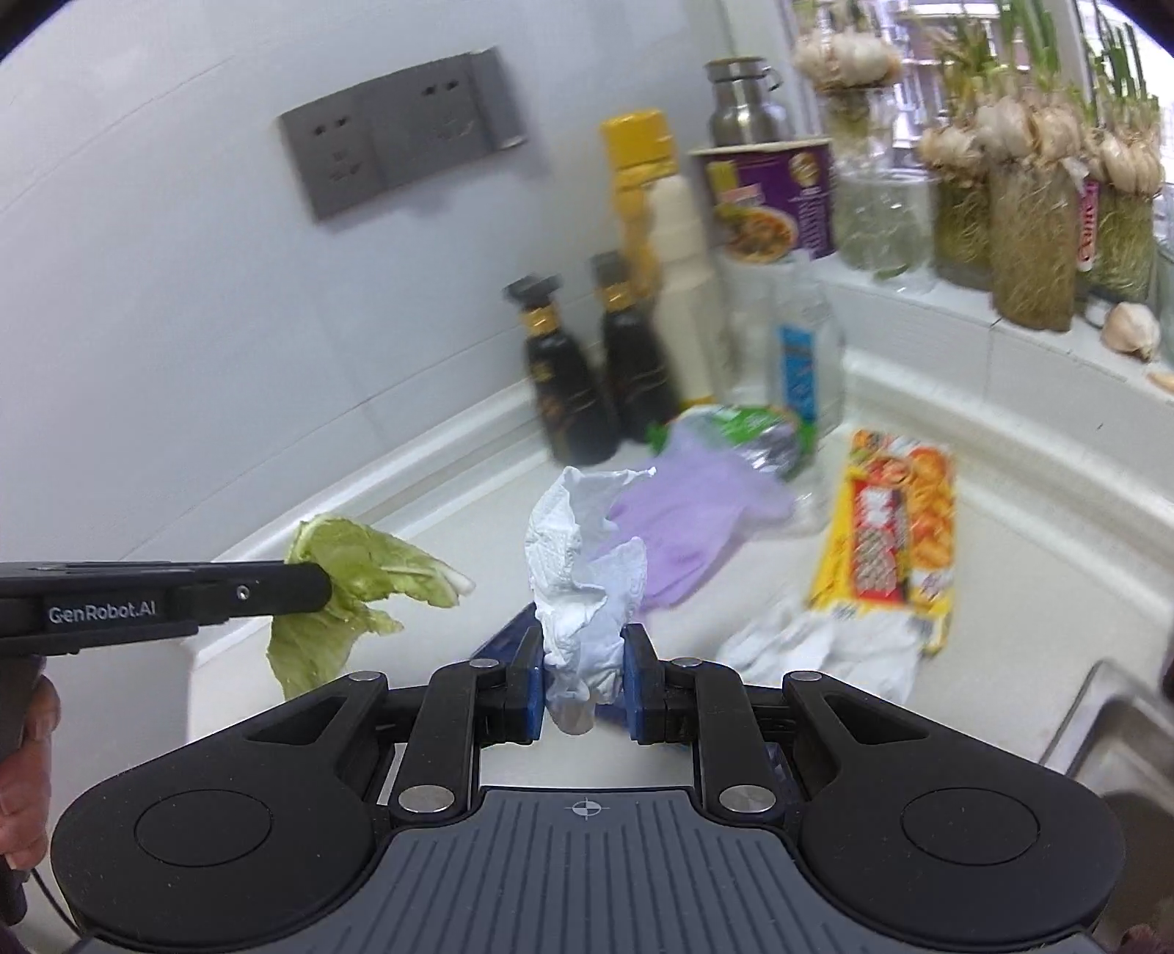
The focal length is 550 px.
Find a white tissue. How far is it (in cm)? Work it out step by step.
Position in the image: (588, 591)
Edge pixels: (581, 733), (587, 474)
Span in the image = √((587 - 581)² + (733 - 474)²) = 259 px
True span ≈ 6.1 cm
Depth = focal length · true span / span in the image = 550 · 6.1 / 259 = 13.0 cm
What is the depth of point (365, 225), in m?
0.336
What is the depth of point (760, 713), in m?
0.084
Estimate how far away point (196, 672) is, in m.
0.368
